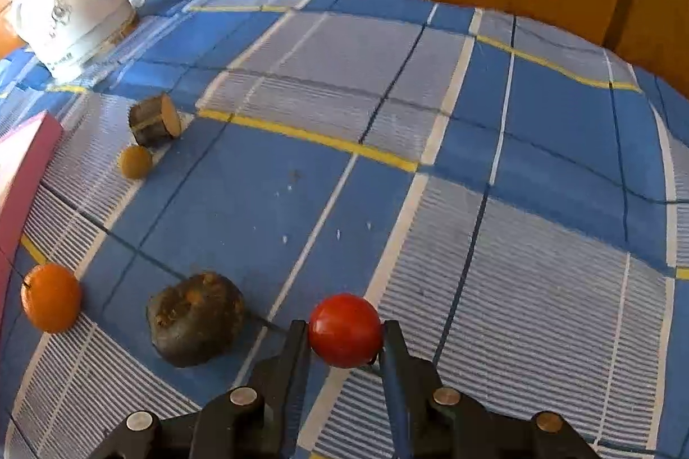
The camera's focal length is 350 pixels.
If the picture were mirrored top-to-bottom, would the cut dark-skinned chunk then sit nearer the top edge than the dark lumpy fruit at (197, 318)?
No.
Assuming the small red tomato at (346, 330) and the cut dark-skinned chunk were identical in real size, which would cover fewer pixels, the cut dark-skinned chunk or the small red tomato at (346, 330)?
The cut dark-skinned chunk.
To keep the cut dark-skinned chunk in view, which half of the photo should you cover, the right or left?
Right.
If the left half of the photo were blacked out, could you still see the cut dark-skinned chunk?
No.
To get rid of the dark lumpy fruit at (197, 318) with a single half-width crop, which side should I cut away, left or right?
Left.
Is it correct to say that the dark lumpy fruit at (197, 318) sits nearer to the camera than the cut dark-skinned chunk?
Yes.
